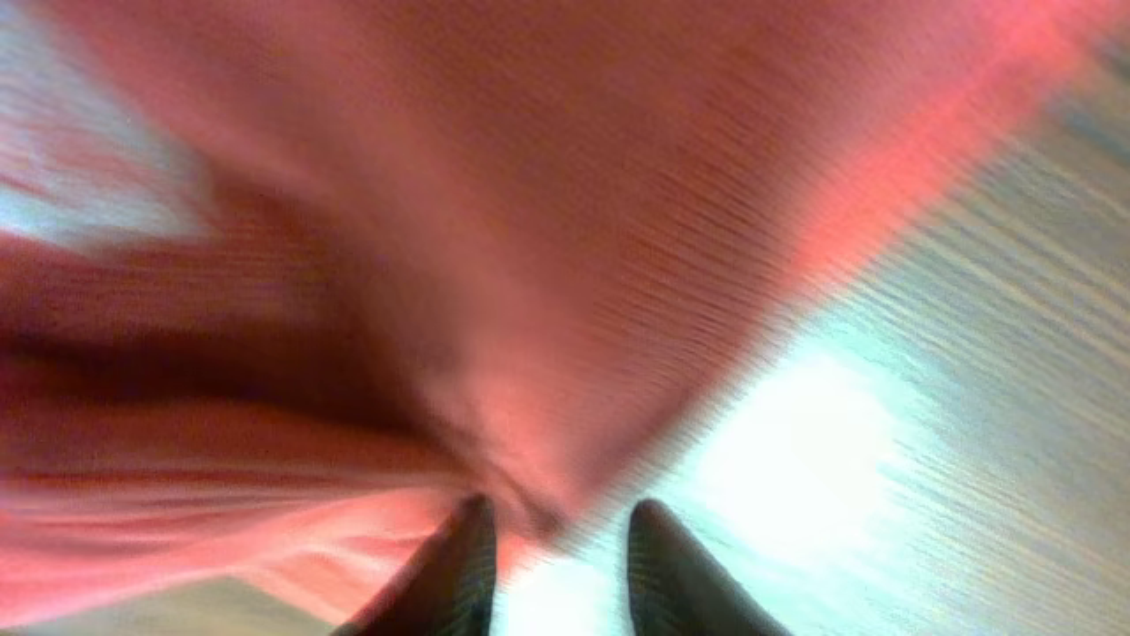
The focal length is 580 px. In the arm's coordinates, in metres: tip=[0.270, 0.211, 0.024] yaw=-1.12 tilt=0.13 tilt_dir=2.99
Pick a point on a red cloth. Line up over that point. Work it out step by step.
Red cloth: at (535, 184)
Going straight down, the gripper lands at: (571, 405)
Error right in the image: about -0.006 m
Error up in the image: about 0.046 m
Image right, in the arm's axes = (cos(yaw), sin(yaw)) = (cos(-1.12), sin(-1.12)) = (0.436, -0.900)
Image up, in the arm's axes = (-sin(yaw), cos(yaw)) = (0.900, 0.436)
Move = error right * image right + error up * image up = -0.006 * (0.436, -0.900) + 0.046 * (0.900, 0.436) = (0.039, 0.025) m
New position = tip + move = (0.270, 0.211) + (0.039, 0.025) = (0.309, 0.236) m
Distance to move = sqrt(0.039^2 + 0.025^2) = 0.046 m
Lined up already (within 0.02 m)? 0.046 >= 0.02, so no
